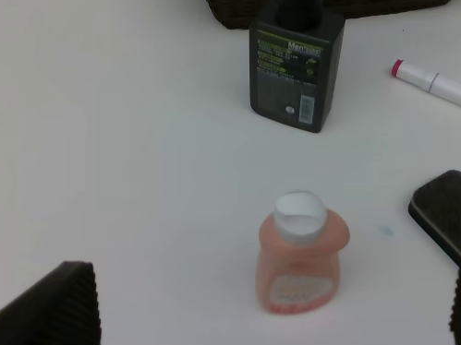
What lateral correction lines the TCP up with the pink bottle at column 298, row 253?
Right 1.9 cm.
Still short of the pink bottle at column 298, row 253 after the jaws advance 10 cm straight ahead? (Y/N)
Y.
